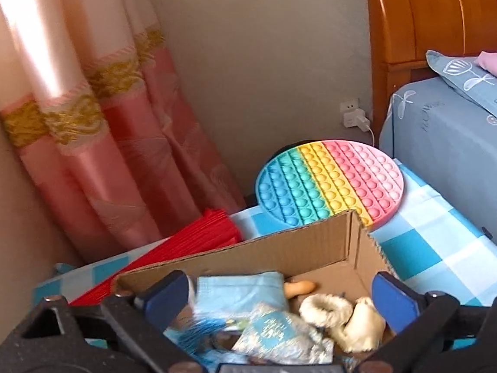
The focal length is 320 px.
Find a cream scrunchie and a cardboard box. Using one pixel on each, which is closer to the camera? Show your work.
Cream scrunchie: at (324, 311), depth ≈ 24.6 cm
Cardboard box: at (333, 252), depth ≈ 31.5 cm
Comparison: 24.6 < 31.5
Closer: cream scrunchie
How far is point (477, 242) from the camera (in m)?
0.32
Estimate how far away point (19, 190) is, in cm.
37.9
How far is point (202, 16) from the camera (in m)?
0.83
